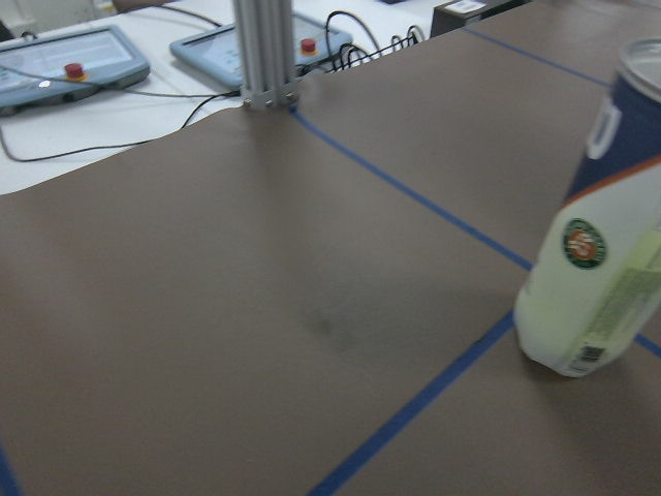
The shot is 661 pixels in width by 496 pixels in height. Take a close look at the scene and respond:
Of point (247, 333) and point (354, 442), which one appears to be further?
point (247, 333)

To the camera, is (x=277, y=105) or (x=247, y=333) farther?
(x=277, y=105)

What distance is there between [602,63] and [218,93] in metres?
0.58

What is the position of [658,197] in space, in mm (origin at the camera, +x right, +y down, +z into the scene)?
(157, -25, 228)

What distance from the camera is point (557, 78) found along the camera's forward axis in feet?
2.10

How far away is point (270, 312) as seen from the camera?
397 millimetres

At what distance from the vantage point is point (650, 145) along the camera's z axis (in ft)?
0.72

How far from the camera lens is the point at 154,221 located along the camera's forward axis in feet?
1.49

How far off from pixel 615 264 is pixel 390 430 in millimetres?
182

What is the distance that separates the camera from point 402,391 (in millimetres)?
359

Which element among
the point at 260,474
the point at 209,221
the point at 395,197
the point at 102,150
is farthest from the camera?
the point at 102,150

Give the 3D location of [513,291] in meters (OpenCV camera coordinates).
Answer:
(0.160, 0.037, 0.419)

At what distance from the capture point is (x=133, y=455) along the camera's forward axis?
1.063ft

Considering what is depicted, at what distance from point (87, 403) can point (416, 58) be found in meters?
0.57

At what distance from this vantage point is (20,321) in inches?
15.04

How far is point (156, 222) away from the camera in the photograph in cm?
45.3

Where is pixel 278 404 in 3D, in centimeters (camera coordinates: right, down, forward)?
(-3.8, 11.3, 34.9)

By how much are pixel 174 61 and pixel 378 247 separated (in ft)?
1.97

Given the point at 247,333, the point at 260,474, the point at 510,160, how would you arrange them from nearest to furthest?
the point at 260,474 < the point at 247,333 < the point at 510,160

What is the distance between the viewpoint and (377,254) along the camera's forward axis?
0.44 meters

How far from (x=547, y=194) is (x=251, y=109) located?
0.35 metres

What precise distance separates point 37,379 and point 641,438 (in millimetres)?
442

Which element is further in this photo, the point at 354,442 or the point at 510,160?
the point at 510,160
